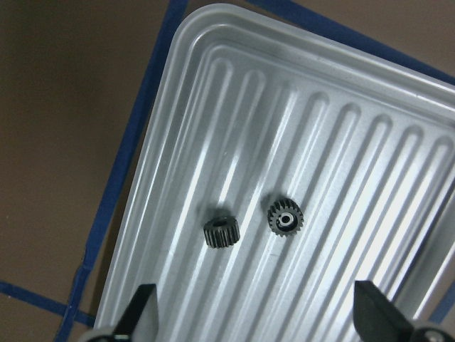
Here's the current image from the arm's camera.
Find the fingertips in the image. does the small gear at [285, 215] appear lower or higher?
Higher.
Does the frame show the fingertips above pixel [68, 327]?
Yes.
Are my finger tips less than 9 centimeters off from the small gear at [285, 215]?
Yes.
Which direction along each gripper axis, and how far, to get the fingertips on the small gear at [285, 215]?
2.3 centimeters right, 2.5 centimeters up, 4.9 centimeters forward.
